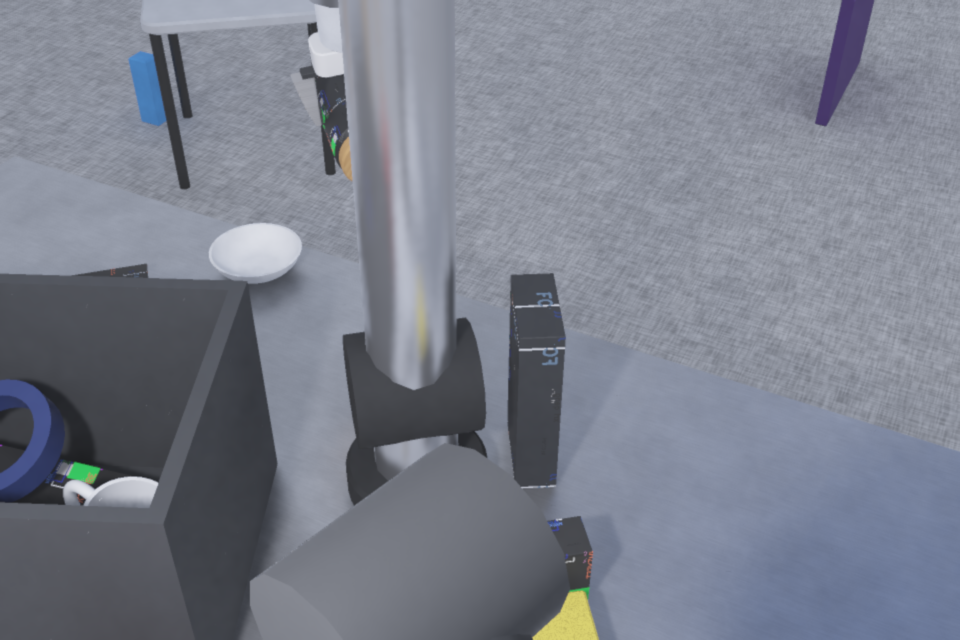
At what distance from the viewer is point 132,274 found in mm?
1245

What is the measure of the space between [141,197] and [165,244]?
0.12 meters

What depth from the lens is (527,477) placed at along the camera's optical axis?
3.361ft

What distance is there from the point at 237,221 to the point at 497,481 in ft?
8.19

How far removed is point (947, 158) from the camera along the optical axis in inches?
118.60

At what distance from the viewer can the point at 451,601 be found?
35.0cm

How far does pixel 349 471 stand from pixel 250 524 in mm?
101

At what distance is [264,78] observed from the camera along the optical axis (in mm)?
3369

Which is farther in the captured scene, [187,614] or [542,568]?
[187,614]

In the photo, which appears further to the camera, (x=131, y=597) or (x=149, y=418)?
(x=149, y=418)

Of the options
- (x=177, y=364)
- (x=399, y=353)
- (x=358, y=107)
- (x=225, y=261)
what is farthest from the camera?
(x=225, y=261)

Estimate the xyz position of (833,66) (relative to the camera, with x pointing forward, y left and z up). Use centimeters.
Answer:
(303.1, -96.7, 69.4)

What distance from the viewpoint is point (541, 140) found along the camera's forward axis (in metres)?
3.08

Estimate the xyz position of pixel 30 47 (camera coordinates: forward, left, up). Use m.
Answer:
(3.532, 1.433, 0.869)

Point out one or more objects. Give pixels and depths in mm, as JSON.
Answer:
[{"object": "box", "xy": [535, 379], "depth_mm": 947}]

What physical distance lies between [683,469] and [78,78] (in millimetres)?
2851

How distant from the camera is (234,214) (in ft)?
9.19

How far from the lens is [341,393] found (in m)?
1.14
